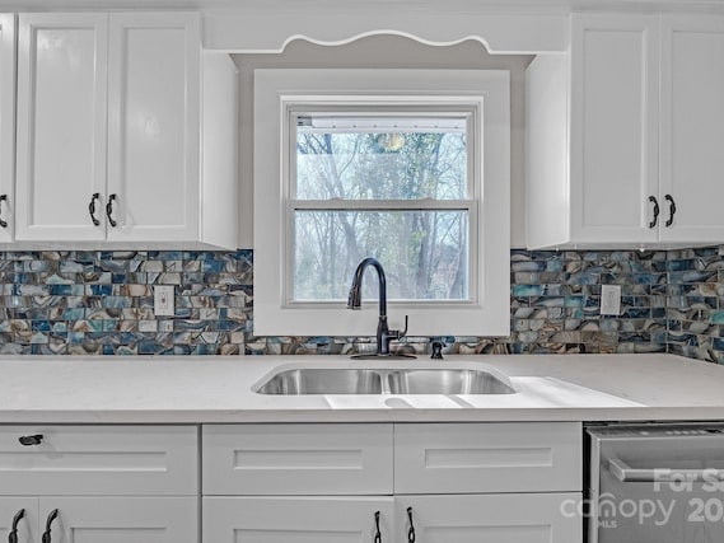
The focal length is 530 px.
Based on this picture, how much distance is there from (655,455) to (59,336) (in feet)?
6.71

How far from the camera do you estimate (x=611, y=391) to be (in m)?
1.43

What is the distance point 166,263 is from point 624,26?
180 cm

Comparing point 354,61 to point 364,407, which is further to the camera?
point 354,61

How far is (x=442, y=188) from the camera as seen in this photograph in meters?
2.15

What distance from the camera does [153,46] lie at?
5.57 feet

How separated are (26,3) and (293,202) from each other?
41.9 inches

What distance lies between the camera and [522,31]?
172cm

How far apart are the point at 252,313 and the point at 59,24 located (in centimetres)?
114

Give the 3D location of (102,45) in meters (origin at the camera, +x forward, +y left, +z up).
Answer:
(1.70, 0.81, 0.71)

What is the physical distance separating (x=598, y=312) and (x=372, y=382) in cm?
93

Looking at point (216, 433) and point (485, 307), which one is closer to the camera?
point (216, 433)

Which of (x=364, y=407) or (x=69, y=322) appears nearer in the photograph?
(x=364, y=407)

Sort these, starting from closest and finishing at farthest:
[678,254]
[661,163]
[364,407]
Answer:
[364,407], [661,163], [678,254]

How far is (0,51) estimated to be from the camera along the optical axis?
67.3 inches

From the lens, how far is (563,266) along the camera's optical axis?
205 cm

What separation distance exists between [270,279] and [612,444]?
1301 millimetres

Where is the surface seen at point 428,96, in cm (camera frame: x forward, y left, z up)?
(206, -26, 68)

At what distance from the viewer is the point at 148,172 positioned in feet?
5.56

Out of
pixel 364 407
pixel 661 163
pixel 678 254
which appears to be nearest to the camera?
pixel 364 407

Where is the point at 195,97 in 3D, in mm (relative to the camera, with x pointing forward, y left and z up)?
(1696, 525, 549)

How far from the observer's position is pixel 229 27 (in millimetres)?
1738

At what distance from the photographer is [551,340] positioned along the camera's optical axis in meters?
2.05
